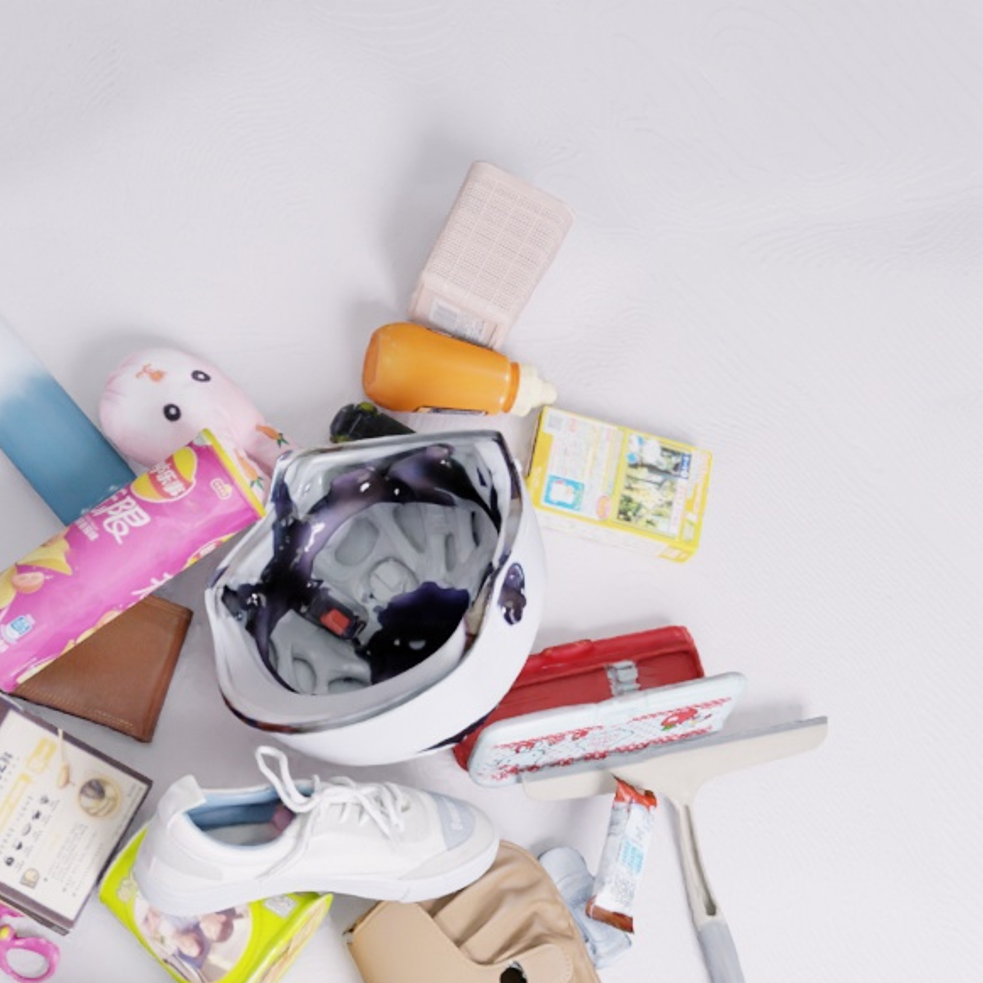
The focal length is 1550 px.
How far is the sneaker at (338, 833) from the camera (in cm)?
97.1
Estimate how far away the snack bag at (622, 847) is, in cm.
105.4
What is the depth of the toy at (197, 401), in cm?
112.6
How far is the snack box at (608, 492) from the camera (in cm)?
118.9
